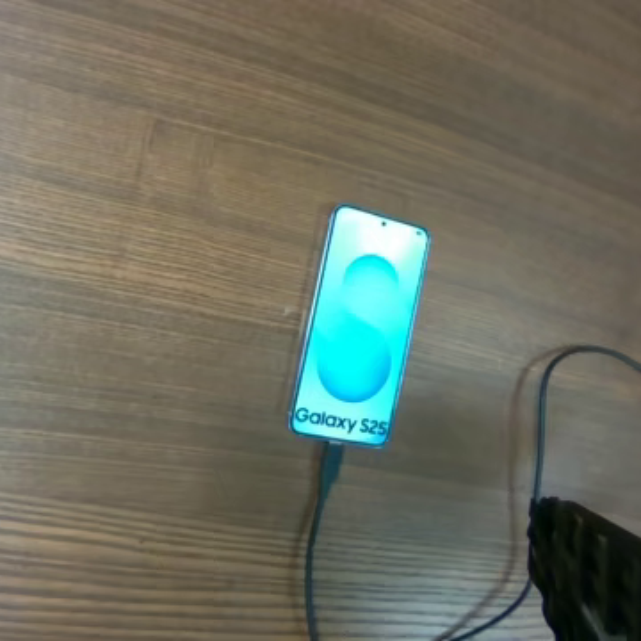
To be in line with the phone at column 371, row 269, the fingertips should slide 6.3 centimetres to the right.
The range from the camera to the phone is 36.9 centimetres.
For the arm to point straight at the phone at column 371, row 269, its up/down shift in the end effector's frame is 6.0 centimetres down.
